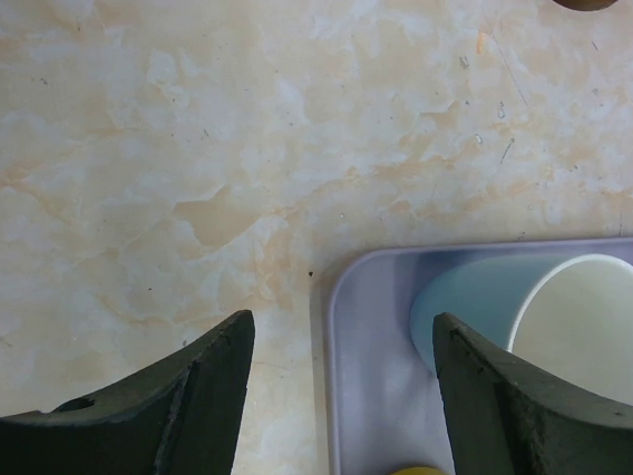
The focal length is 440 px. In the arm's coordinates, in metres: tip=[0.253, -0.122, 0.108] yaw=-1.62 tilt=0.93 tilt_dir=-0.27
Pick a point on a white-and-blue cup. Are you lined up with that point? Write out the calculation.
White-and-blue cup: at (582, 317)
Where the gripper would land if lowered straight down: (296, 308)
Offset right in the image ≈ 0.126 m
Offset up in the image ≈ -0.003 m
Image right, in the arm's axes = (cos(yaw), sin(yaw)) = (cos(-1.62), sin(-1.62)) = (-0.049, -0.999)
Image up, in the arm's axes = (-sin(yaw), cos(yaw)) = (0.999, -0.049)
Move = offset right × image right + offset up × image up = 0.126 × (-0.049, -0.999) + (-0.003) × (0.999, -0.049) = (-0.009, -0.126) m
Goal = tip + move = (0.253, -0.122) + (-0.009, -0.126) = (0.244, -0.248) m
Length of the move = √((-0.009)² + (-0.126)²) = 0.126 m
Lined up (within 0.02 m)? 0.126 ≥ 0.02, so no
